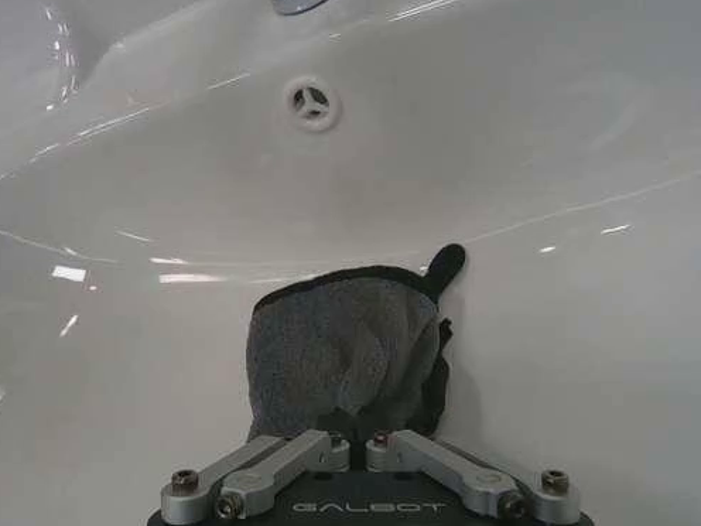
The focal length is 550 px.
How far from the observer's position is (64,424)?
12.35 inches

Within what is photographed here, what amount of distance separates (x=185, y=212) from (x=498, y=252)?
7.29 inches

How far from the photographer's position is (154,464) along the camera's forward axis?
0.969 feet

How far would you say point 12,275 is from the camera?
34.7cm

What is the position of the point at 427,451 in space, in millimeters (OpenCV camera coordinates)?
(20, 49, 141)

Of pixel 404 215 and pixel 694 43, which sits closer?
pixel 694 43

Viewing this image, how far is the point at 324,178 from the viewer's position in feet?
0.974

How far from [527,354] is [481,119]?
0.357ft

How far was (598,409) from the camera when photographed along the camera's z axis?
22.7cm

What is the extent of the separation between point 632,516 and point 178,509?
0.558ft

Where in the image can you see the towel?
(344,357)

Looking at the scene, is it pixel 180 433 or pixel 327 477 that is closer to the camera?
pixel 327 477

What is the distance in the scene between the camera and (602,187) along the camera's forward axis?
25.5 centimetres

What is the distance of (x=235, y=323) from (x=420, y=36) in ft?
0.615

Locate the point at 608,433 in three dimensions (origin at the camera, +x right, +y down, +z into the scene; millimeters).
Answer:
(103, 68, 220)

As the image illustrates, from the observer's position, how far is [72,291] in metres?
0.348

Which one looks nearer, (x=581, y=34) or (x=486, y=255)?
(x=581, y=34)

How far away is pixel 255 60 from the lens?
0.276 m
